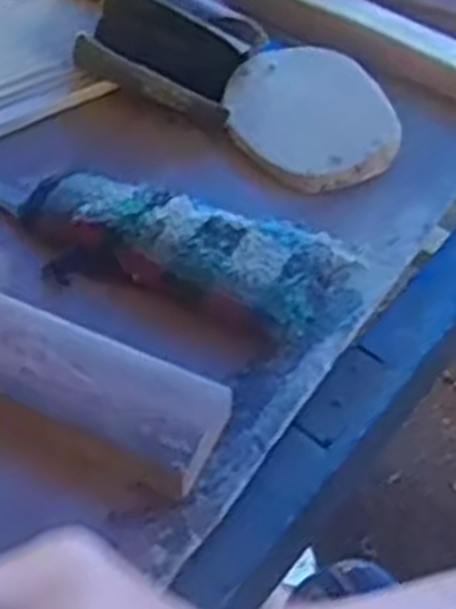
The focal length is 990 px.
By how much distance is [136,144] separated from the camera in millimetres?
596

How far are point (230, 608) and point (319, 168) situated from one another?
9.66 inches

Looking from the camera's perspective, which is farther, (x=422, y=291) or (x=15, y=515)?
(x=422, y=291)

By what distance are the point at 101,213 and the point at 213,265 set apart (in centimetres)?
7.0

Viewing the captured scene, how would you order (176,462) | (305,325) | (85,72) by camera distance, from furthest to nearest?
(85,72)
(305,325)
(176,462)

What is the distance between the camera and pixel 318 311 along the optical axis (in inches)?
19.87

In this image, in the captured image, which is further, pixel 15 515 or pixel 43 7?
pixel 43 7

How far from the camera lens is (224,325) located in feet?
1.639

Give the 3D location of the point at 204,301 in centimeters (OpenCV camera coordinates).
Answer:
(-1.2, -0.2, 49.8)

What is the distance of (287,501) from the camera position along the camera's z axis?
1.567 ft

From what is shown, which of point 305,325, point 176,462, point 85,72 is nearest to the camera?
point 176,462

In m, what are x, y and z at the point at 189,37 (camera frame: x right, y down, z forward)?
(-0.023, -0.161, 0.592)

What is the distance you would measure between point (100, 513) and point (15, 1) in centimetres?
34.8

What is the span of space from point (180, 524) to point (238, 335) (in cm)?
10.0

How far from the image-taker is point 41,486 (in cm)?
45.6

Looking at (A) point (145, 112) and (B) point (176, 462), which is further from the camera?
(A) point (145, 112)

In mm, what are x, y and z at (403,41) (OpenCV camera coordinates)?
(106, -159, 598)

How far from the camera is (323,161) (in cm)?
56.0

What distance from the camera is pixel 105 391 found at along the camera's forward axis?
45.5 cm

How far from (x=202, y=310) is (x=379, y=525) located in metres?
0.770

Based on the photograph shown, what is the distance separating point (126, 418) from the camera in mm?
449

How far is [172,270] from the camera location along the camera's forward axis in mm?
499

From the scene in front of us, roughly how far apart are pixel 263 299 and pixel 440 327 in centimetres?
10.4
